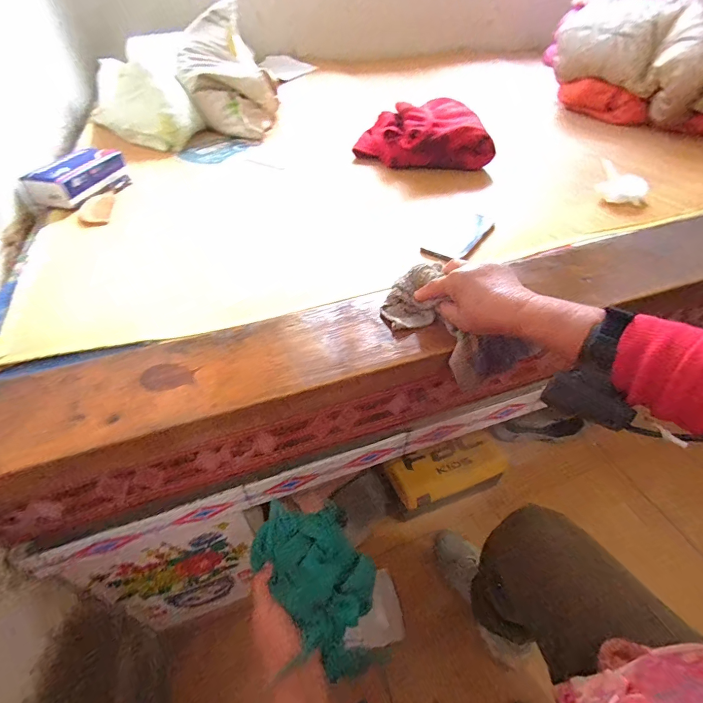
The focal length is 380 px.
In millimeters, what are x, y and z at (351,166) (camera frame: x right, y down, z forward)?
(1, -464, 946)

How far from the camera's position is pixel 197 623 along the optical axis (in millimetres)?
816

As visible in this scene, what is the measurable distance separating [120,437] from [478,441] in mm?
874

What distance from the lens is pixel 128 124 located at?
3.303ft

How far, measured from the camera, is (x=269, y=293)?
2.486ft

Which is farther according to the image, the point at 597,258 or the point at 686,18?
the point at 686,18

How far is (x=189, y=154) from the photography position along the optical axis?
0.973m

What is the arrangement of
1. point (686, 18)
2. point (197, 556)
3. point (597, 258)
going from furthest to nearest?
point (686, 18), point (197, 556), point (597, 258)

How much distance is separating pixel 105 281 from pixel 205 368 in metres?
0.339

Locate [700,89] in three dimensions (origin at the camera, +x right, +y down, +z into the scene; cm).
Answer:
(88.1, -66.1, 95.2)

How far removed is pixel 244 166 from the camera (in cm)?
91.9

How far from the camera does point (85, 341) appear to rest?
53.3 cm

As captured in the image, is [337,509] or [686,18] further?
[686,18]

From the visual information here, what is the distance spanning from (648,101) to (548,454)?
1.017 meters

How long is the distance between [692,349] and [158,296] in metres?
0.707

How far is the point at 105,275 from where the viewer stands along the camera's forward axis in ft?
2.045

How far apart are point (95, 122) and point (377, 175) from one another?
0.893 meters

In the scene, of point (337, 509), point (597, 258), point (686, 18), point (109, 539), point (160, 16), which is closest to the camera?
point (109, 539)

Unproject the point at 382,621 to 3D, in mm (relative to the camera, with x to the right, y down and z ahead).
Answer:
(66, 574, 804)

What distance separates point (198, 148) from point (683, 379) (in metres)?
1.134

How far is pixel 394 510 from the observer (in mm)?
932

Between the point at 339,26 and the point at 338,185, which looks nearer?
the point at 338,185

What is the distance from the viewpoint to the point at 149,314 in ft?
2.067
